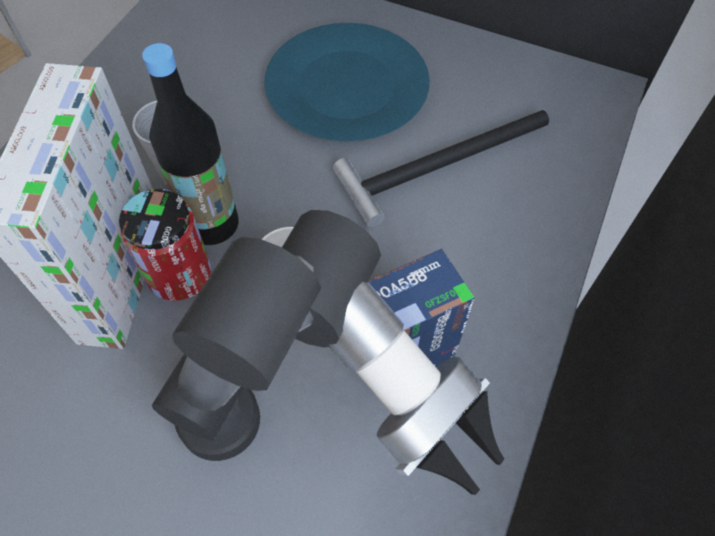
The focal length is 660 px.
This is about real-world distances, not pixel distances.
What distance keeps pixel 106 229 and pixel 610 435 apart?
0.693 meters

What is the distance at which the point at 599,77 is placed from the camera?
108.1 centimetres

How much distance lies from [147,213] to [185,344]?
0.374m

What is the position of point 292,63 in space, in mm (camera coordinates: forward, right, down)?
(1076, -105, -331)

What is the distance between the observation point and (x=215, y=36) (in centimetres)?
112.3

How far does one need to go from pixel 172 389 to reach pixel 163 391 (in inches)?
0.58

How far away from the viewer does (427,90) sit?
3.415ft

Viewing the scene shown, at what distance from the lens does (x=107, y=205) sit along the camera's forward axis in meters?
0.746

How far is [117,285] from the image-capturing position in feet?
2.602

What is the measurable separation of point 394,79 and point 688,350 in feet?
1.997

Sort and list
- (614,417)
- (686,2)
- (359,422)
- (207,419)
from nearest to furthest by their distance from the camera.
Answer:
(207,419) → (359,422) → (614,417) → (686,2)

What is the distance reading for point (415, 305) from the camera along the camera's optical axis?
66.3cm

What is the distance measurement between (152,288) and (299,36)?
1.678ft

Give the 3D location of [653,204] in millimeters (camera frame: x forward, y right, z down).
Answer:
(1221, 545, -118)

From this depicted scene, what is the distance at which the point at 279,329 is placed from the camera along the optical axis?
42.9 centimetres

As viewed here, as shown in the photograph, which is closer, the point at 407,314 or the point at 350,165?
the point at 407,314

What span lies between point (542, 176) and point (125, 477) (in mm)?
689

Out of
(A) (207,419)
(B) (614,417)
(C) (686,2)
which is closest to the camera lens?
(A) (207,419)

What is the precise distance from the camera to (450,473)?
50.5 cm

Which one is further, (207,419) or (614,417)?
(614,417)

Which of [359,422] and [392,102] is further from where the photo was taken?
[392,102]

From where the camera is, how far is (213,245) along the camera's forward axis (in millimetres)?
911

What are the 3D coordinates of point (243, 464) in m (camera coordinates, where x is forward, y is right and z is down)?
(0.761, -0.131, 0.225)
